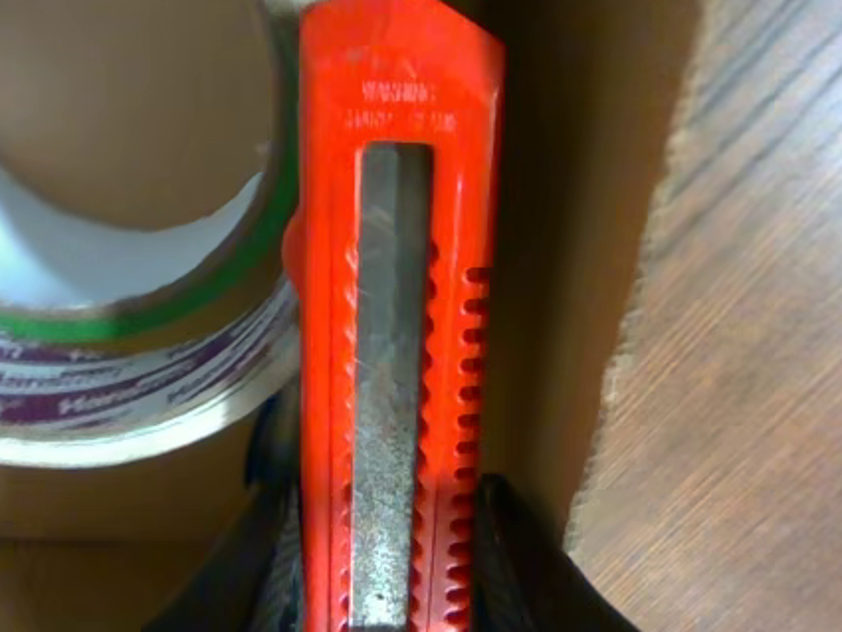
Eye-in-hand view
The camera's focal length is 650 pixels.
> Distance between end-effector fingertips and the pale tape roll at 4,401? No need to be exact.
7 centimeters.
